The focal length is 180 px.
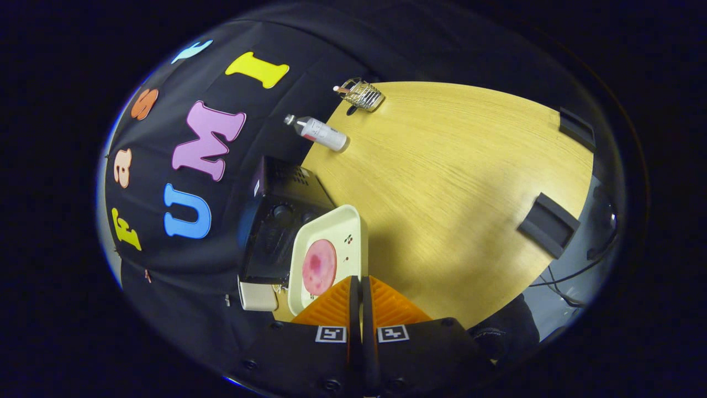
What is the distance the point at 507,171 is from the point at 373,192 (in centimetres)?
26.5

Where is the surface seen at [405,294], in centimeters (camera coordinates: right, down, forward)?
(7.9, 17.3, 27.0)

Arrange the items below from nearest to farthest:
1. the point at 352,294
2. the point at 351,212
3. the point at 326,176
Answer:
the point at 352,294, the point at 351,212, the point at 326,176

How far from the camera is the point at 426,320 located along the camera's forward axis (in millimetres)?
76

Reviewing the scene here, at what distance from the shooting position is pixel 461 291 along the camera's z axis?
0.21 metres

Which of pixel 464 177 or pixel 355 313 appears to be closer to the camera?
pixel 355 313

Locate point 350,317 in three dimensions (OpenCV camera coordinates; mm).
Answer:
(-5, 72, 85)

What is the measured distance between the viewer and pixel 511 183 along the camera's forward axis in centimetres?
18.4

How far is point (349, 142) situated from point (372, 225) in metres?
0.29

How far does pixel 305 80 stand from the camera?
1.954ft

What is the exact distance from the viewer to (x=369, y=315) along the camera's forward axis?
0.09m

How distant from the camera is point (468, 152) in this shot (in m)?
0.24

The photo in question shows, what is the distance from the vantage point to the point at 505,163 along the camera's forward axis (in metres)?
0.19

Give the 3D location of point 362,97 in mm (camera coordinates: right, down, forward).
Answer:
(10, -332, 401)

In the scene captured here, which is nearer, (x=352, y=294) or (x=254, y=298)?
(x=352, y=294)

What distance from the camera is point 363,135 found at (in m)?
0.45

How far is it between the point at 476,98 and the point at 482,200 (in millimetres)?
228

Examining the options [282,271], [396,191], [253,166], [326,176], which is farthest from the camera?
[253,166]

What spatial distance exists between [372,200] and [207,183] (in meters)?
0.77

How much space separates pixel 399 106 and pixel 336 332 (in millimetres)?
479

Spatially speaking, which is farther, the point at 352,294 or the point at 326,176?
the point at 326,176

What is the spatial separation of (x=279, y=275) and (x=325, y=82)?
3.011 ft

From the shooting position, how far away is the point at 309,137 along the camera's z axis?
43.8 cm
